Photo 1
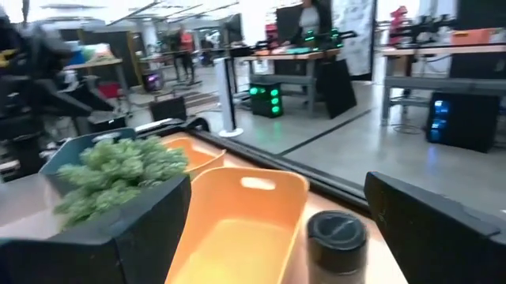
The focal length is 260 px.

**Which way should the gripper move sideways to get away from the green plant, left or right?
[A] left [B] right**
[B] right

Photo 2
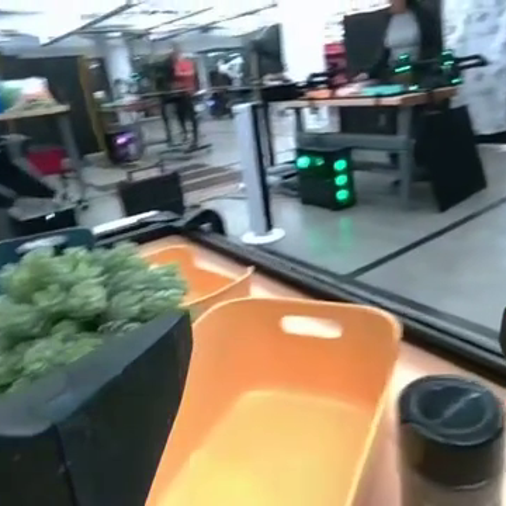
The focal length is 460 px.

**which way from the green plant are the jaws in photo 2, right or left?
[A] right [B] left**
[A] right

